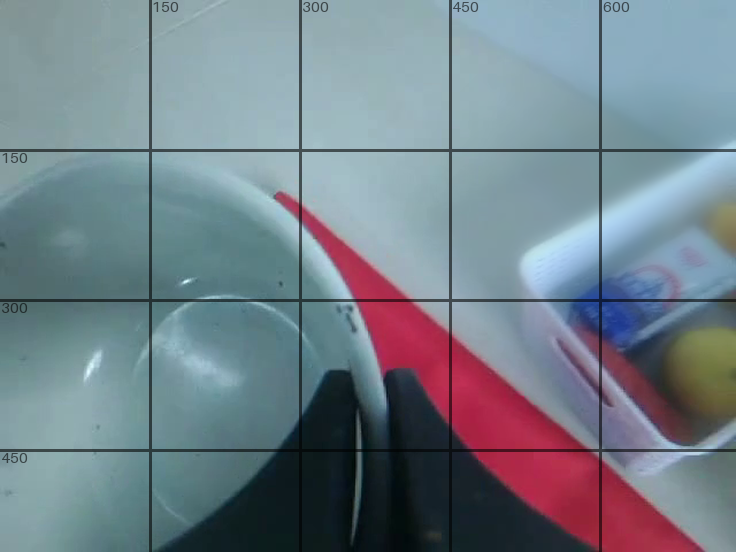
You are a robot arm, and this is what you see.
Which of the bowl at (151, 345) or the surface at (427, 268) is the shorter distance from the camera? bowl at (151, 345)
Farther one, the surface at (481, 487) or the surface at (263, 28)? surface at (263, 28)
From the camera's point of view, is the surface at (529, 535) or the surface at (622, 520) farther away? surface at (622, 520)
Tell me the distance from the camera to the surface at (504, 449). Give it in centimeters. 38.0
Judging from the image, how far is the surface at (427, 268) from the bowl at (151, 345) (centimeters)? 32.4
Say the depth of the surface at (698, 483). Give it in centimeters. 35.9
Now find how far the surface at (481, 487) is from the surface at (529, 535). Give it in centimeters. 1.2
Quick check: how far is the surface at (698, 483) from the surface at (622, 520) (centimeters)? 5.7
